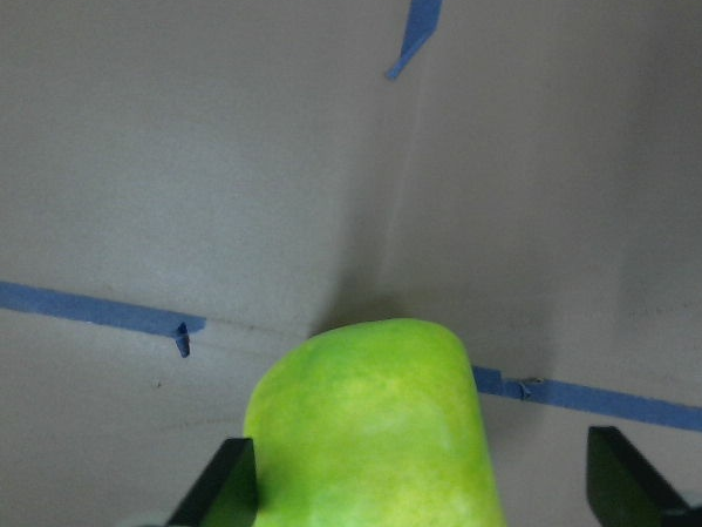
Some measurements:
Prompt: Which way and how far, on each of its three axes, should the hand travel to reach the green apple? (Unit: centimeters)
Response: Left: 1.5 cm, then up: 1.1 cm, then back: 1.3 cm.

